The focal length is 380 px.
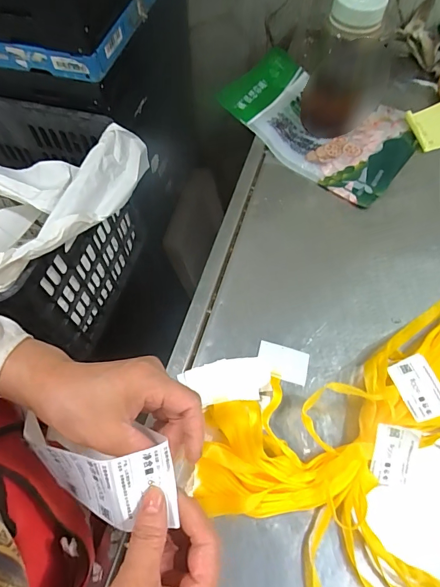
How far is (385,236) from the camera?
52.8 cm

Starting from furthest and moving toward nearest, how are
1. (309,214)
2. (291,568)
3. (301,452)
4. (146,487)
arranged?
(309,214) > (301,452) > (291,568) > (146,487)

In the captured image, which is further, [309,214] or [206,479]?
[309,214]

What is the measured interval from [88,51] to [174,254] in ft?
1.464

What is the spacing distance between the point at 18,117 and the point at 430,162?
2.197 ft

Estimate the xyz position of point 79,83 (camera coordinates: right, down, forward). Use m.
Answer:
(-0.212, -0.316, 0.564)

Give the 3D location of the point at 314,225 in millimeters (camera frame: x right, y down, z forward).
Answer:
(136, -97, 539)

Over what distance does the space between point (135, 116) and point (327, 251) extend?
1.430 ft

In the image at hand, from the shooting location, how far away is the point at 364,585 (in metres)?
0.344

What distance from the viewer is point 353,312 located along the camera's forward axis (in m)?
0.475

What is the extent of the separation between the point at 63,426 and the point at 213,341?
0.219 metres

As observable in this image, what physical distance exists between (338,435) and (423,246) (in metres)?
0.287

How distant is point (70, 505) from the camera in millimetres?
340

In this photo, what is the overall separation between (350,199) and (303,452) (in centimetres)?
35.5

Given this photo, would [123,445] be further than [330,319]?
No

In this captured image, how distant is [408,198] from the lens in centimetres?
55.4

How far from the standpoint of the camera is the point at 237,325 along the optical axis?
0.464 metres

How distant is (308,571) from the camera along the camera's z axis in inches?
13.68

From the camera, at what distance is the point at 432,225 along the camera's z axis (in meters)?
0.531

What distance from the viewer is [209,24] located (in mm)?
807

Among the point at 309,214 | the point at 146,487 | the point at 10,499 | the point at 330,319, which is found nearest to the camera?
the point at 146,487

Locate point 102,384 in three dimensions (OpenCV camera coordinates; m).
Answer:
(-0.082, 0.063, 0.259)

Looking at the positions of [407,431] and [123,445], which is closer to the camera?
[123,445]
